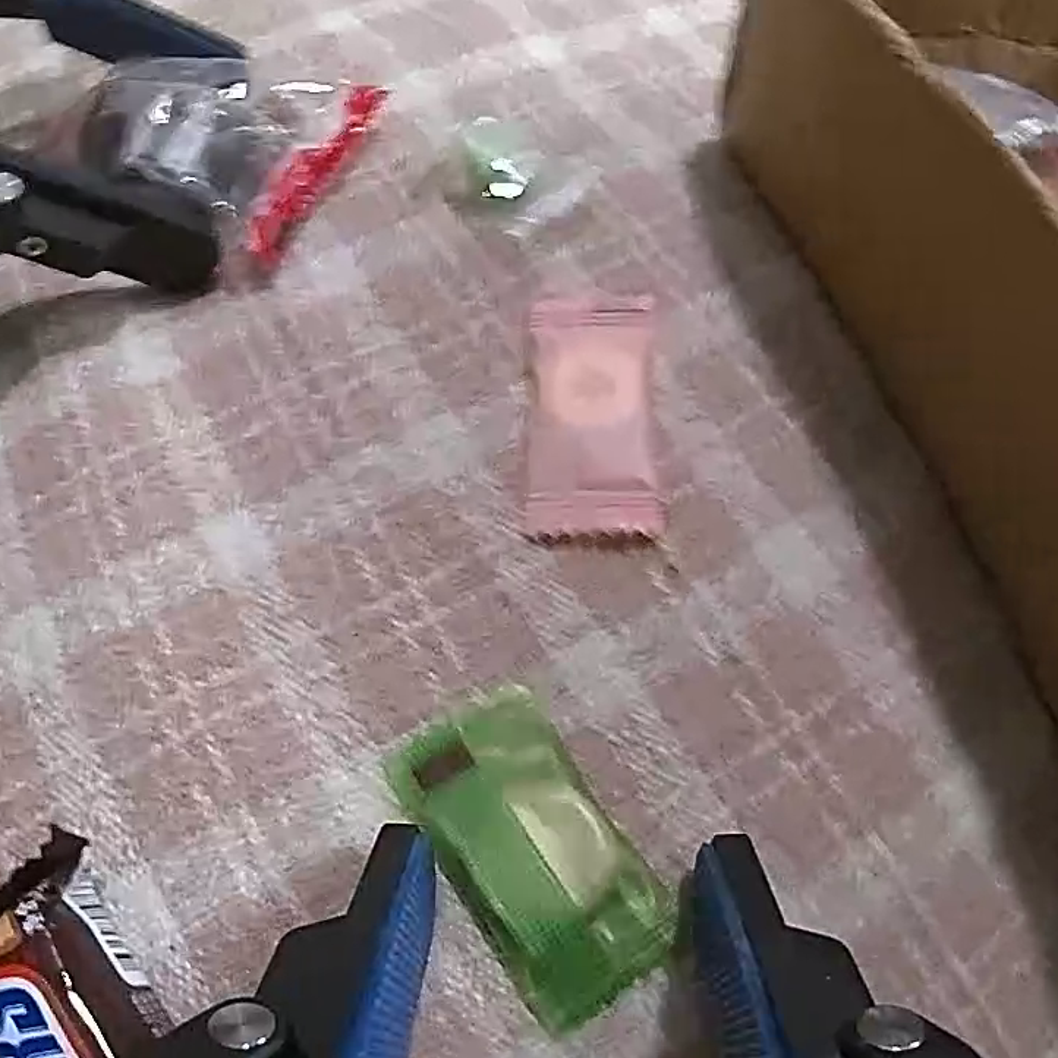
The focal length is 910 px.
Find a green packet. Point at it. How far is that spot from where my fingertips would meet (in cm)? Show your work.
Where the fingertips would meet: pixel (560, 877), depth ≈ 12.9 cm
Green packet: pixel (534, 860), depth ≈ 12.5 cm
Forward = object depth - fingertip depth = 12.5 - 12.9 = -0.4 cm
Right of the fingertips ≈ -0.4 cm
Down from the fingertips ≈ -0.4 cm
Straight-line distance = √(forward² + right² + down²) = √((-0.4)² + (-0.4)² + (-0.4)²) = 0.7 cm
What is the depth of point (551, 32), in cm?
20.1
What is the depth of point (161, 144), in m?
0.153
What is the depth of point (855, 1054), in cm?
7.4
